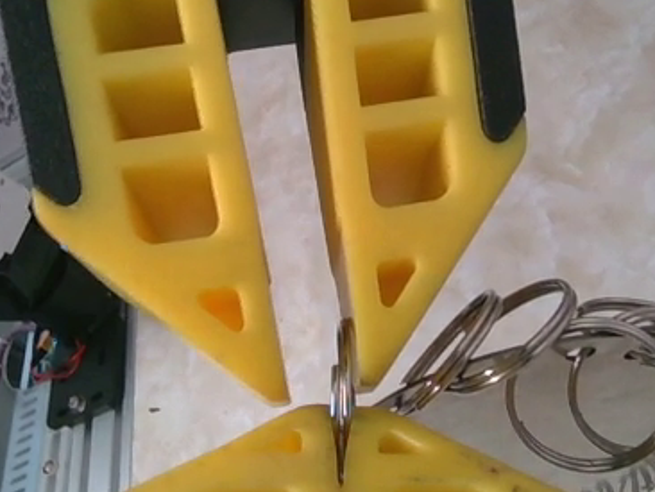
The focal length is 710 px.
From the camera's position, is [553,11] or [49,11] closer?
[49,11]

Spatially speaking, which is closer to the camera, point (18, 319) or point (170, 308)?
point (170, 308)

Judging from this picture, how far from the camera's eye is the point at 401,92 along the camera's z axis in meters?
0.099

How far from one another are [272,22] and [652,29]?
0.441 metres

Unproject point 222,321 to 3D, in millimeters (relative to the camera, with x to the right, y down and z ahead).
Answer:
(-13, 9, 90)

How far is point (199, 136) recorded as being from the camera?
8.7 cm

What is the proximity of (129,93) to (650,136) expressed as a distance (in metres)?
0.432

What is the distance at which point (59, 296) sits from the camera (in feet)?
1.838

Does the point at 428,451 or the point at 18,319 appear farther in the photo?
the point at 18,319

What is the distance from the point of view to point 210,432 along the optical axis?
0.503 meters

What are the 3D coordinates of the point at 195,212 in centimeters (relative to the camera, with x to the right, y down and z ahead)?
(-1.8, -0.5, 9.9)

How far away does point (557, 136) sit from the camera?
1.586 feet

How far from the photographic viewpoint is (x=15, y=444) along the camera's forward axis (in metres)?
0.594

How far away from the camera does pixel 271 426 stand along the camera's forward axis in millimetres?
87

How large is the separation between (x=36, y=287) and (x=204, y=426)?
166 millimetres

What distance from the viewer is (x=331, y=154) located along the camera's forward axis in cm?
9.0

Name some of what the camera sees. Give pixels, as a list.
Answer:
- keys (609, 389)

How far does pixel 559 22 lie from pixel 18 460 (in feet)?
1.816
